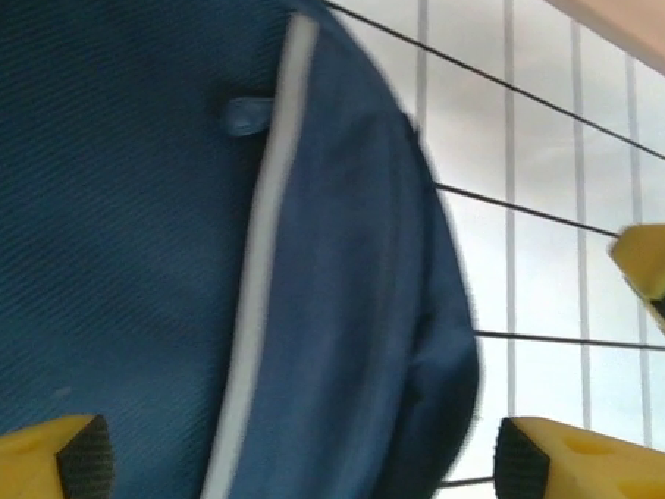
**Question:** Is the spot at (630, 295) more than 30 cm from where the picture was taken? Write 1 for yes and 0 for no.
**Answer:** 1

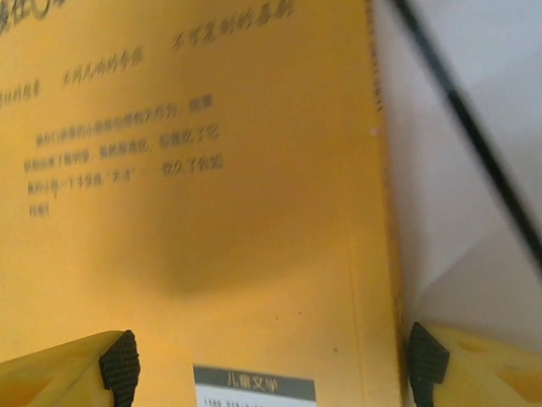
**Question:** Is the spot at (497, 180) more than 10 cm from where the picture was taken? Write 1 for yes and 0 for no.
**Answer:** 0

